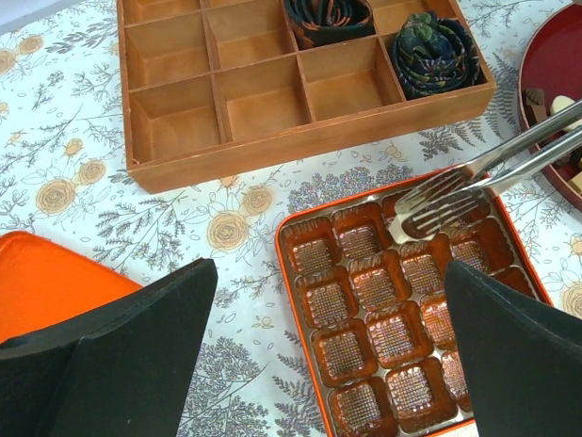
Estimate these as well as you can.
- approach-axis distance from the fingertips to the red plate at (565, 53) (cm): 33.8
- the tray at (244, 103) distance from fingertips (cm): 32.4
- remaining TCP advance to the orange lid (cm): 10.3
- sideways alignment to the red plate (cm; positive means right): +25.3
